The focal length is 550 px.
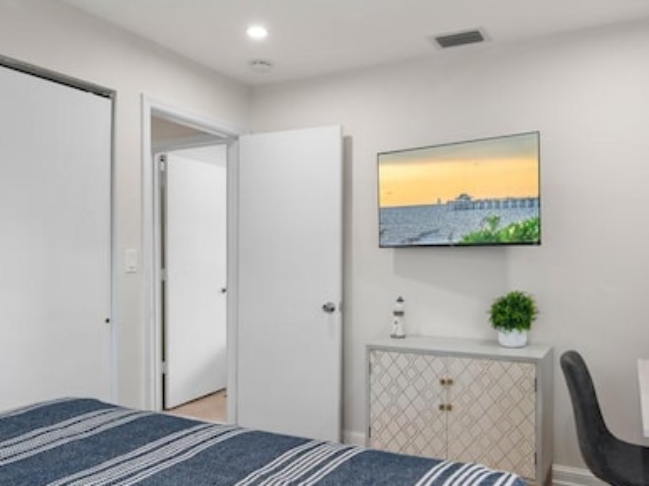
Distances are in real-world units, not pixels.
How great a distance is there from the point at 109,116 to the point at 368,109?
5.02 feet

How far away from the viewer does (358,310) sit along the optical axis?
3630 mm

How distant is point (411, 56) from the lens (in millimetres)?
3423

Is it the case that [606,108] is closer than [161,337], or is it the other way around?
[606,108]

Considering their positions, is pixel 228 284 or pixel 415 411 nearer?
pixel 415 411

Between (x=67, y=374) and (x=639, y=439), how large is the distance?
2.94 metres

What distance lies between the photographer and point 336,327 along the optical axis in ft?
11.5

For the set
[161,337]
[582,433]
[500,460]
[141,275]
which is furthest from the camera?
[161,337]

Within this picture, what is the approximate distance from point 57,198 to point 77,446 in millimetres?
1529

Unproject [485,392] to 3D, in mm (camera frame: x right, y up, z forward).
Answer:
(839, -781, 2769)

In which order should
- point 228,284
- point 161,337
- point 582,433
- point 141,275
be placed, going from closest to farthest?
1. point 582,433
2. point 141,275
3. point 228,284
4. point 161,337

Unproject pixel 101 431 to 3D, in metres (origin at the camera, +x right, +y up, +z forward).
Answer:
(-0.71, -0.61, 1.81)

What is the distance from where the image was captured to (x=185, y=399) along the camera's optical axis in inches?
192

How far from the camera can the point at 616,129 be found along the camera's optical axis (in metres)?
2.83

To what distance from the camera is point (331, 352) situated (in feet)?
11.5

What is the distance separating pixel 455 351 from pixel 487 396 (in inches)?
11.2

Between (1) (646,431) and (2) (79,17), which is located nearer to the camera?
(1) (646,431)

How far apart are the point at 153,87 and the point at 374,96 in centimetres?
133

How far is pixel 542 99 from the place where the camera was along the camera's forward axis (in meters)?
3.05

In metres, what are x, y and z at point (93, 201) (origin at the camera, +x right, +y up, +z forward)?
(-1.18, 0.20, 3.00)

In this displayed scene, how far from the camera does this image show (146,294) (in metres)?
3.26

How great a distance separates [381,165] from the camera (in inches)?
137

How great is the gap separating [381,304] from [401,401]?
707 millimetres
